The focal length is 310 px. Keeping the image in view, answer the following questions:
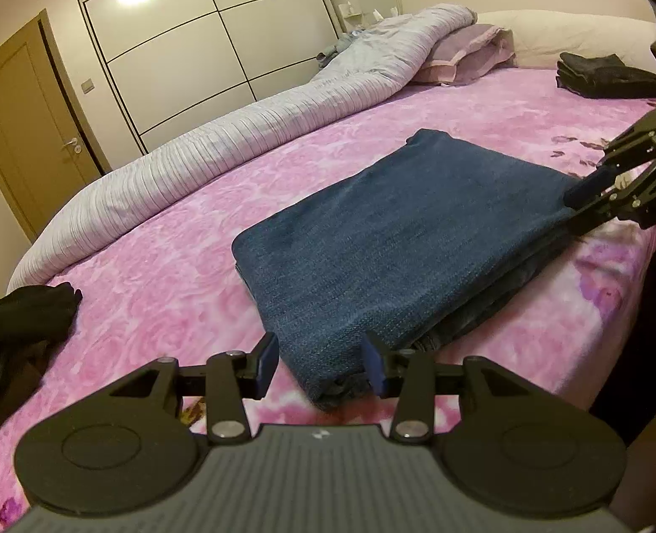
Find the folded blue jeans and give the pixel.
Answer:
(411, 239)

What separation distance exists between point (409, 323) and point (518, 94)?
85.1cm

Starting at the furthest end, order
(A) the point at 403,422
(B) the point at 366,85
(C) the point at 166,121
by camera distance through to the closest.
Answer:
(C) the point at 166,121 > (B) the point at 366,85 > (A) the point at 403,422

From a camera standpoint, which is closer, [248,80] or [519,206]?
[519,206]

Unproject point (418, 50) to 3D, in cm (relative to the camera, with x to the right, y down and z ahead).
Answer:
(31.7, -74.6, 86.8)

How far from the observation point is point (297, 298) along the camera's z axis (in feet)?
0.703

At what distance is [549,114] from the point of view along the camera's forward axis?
0.476 m

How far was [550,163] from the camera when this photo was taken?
31.7cm

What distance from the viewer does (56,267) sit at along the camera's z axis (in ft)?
2.168

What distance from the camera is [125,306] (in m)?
0.404

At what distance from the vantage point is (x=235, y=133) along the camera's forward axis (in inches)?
30.50

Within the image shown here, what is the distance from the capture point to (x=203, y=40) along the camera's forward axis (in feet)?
5.375

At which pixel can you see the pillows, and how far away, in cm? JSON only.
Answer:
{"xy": [465, 54], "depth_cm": 84.6}

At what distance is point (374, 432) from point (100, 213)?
0.905m

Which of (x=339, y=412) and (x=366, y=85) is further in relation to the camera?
(x=366, y=85)

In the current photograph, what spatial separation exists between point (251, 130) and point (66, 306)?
2.075ft

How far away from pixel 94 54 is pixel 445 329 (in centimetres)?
244.7

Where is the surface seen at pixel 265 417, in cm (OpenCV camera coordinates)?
(-4.0, 9.7, 18.4)

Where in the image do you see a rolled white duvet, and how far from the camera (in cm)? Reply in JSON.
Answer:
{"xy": [242, 134], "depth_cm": 77.7}

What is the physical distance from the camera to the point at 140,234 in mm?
666
